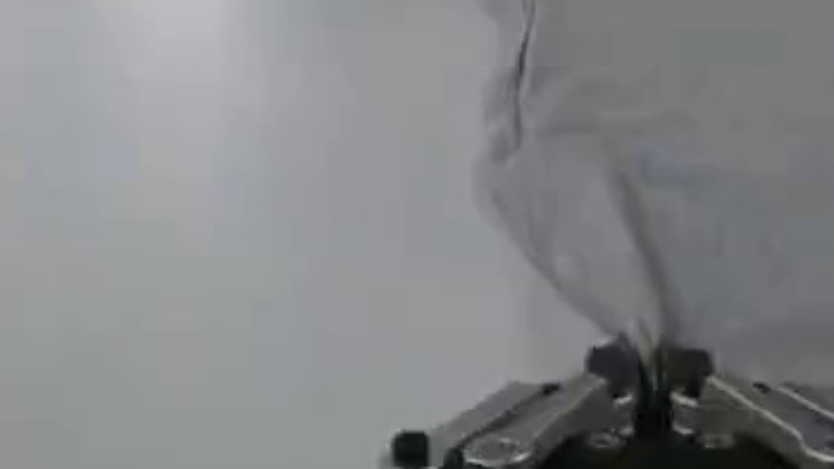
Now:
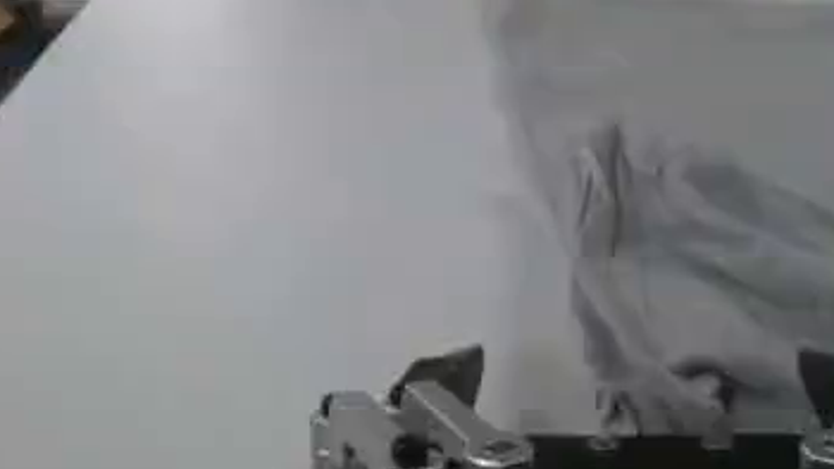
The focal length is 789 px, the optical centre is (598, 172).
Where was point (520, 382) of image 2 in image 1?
[433, 206]
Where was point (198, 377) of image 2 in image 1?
[137, 181]
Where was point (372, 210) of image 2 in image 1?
[318, 77]
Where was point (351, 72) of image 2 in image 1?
out of view
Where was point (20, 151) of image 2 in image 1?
out of view
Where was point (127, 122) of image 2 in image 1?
out of view
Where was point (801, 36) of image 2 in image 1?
out of view
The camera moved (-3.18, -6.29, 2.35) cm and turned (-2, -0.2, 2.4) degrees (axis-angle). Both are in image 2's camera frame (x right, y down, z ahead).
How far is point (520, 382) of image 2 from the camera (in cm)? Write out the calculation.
In image 1: (433, 206)
Lens distortion: small
With the camera's turn undone = (433, 206) rotated by (2, 0.2, -2.4) degrees = (437, 185)
Shift in y = 185 - 382 = -197 px
Pixels from centre = 185 - 172 = 13 px
Depth = (focal length * move down - pixels from centre * move ahead) / shift = (789 * (-6.29) - 13 * 2.35) / (-197) = (-4962.81 - 30.55) / (-197) = -4993.36 / (-197) = 25.3 cm
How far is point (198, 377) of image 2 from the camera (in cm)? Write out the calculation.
In image 1: (137, 181)
Lens distortion: small
With the camera's turn undone = (137, 181) rotated by (2, 0.2, -2.4) degrees = (141, 173)
Shift in y = 173 - 377 = -204 px
Pixels from centre = 173 - 172 = 1 px
Depth = (focal length * move down - pixels from centre * move ahead) / shift = (789 * (-6.29) - 1 * 2.35) / (-204) = (-4962.81 - 2.35) / (-204) = -4965.16 / (-204) = 24.3 cm
